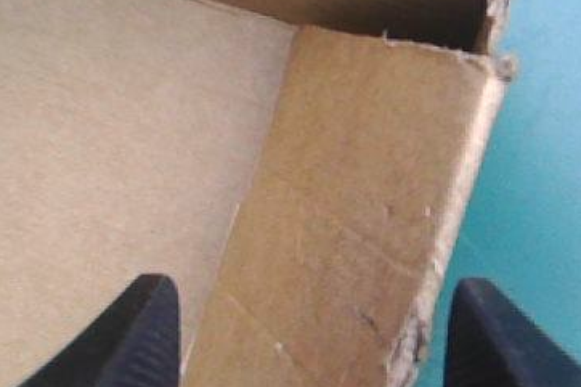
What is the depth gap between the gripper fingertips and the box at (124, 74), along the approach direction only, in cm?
About 16.1 cm, forward only.
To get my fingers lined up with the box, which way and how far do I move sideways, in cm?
Roughly 6.4 cm left for the box.
